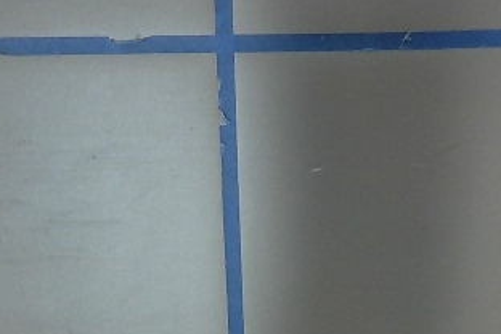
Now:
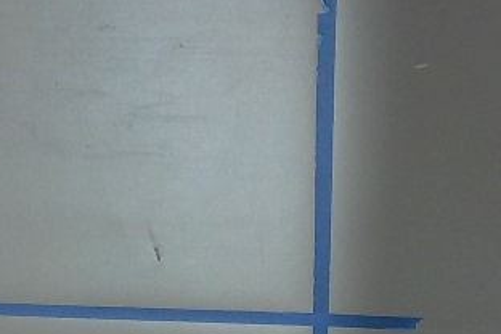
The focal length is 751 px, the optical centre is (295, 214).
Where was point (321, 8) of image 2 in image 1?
[223, 121]
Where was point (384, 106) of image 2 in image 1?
[285, 207]
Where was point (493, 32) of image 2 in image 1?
[379, 138]
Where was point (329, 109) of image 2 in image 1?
[235, 211]
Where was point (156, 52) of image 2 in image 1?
[71, 163]
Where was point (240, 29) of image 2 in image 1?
[148, 141]
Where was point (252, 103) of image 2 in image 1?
[163, 207]
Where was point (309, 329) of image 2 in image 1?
out of view
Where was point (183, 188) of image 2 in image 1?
[100, 289]
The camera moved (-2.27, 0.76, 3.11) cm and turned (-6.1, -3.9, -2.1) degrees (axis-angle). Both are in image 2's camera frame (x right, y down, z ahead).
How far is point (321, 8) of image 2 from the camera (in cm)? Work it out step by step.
In image 1: (223, 121)
Lens distortion: small
Corrected for the turn = (223, 121) rotated by (6.1, 3.9, 2.1) degrees = (278, 37)
Parallax in x = 278 - 321 = -43 px
Pixels from centre = 278 - 295 = -17 px
Depth = (focal length * move right - pixels from centre * move ahead) / parallax = (751 * (-2.27) - (-17) * 3.11) / (-43) = (-1704.77 - (-52.87)) / (-43) = -1651.9 / (-43) = 38.4 cm
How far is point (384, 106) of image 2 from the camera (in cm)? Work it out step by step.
In image 1: (285, 207)
Lens distortion: small
Corrected for the turn = (285, 207) rotated by (6.1, 3.9, 2.1) degrees = (338, 127)
Parallax in x = 338 - 384 = -46 px
Pixels from centre = 338 - 295 = 43 px
Depth = (focal length * move right - pixels from centre * move ahead) / parallax = (751 * (-2.27) - 43 * 3.11) / (-46) = (-1704.77 - 133.73) / (-46) = -1838.5 / (-46) = 40.0 cm
